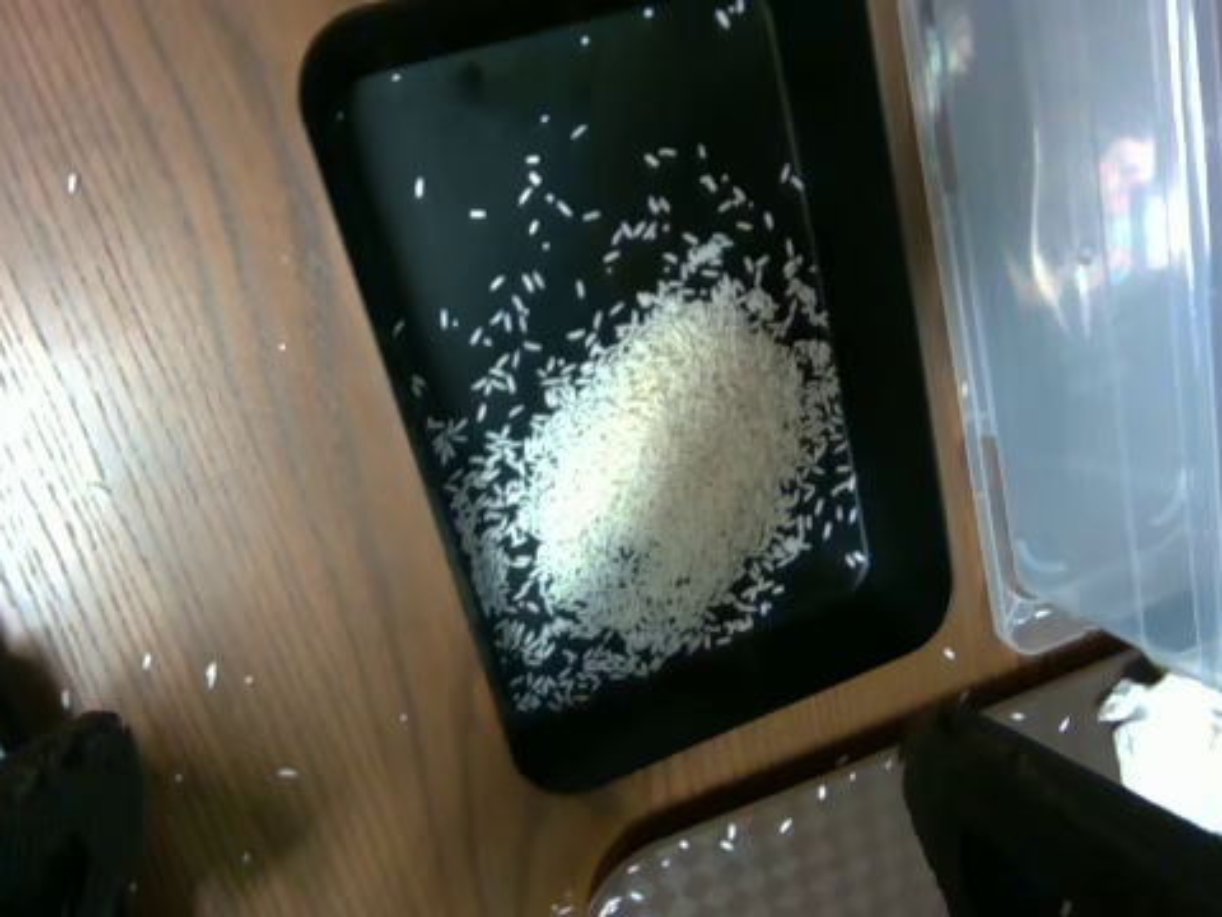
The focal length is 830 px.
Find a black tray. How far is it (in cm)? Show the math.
Position in the image: (439, 77)
Edge pixels: (406, 421), (902, 258)
Span in the image = sqrt((902 - 406)^2 + (421 - 258)^2) = 522 px
True span ≈ 18.9 cm
Distance = focal length * true span / span in the image = 830 * 18.9 / 522 = 30.1 cm
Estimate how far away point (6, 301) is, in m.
0.265
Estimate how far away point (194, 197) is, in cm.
27.1
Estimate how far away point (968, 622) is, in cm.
38.2
